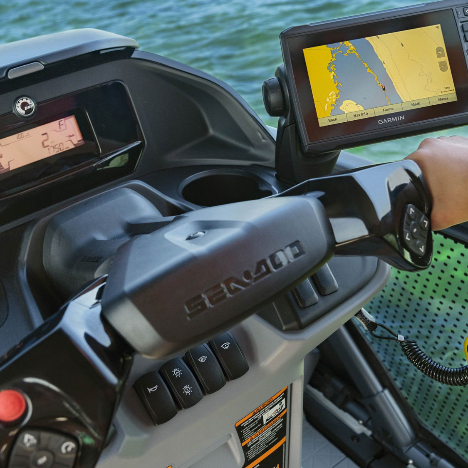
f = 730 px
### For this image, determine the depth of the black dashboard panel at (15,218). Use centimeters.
I'd estimate 83.6 cm.

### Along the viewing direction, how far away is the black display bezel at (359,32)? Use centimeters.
Approximately 79.1 cm.

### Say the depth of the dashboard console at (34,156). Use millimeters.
Approximately 826 mm.

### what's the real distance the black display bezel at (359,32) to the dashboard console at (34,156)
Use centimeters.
Roughly 38.5 cm in a straight line.

